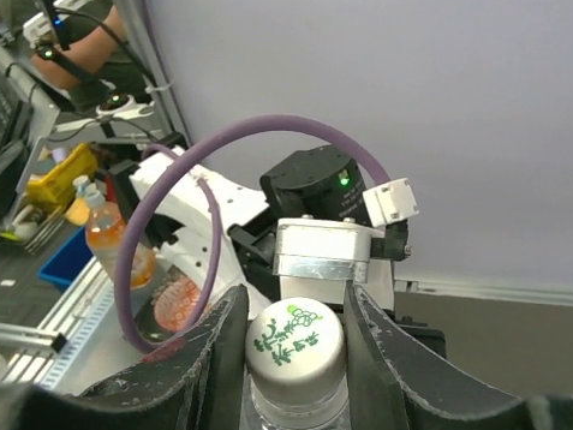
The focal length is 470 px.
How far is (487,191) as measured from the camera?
699mm

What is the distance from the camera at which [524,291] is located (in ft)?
2.494

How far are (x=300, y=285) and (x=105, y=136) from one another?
2.249 feet

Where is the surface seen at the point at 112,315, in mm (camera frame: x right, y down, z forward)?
(-323, 187, 884)

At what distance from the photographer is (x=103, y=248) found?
0.849m

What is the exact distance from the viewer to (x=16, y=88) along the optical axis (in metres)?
0.692

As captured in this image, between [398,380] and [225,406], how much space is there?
0.040 meters

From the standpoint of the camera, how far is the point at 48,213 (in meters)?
2.563

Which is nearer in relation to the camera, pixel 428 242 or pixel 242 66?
pixel 242 66

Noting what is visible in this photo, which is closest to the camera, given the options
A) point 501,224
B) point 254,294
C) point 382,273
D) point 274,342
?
point 274,342

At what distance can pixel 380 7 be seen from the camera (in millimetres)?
577

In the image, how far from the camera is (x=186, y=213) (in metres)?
0.451

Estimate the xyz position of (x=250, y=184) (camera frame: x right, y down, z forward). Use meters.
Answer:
(-0.062, -0.053, 0.831)

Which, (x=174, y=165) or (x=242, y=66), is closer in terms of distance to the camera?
(x=174, y=165)

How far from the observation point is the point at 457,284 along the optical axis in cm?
81.2

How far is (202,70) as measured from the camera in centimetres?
71.6

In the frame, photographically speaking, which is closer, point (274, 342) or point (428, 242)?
point (274, 342)

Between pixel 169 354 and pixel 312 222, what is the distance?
126 mm

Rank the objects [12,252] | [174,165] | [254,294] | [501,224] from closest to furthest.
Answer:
[174,165]
[254,294]
[501,224]
[12,252]

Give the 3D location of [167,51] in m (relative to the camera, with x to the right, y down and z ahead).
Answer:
(-0.176, -0.243, 0.713)

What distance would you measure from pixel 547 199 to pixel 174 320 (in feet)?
1.951

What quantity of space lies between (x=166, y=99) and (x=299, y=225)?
0.602 meters

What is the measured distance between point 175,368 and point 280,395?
54 mm
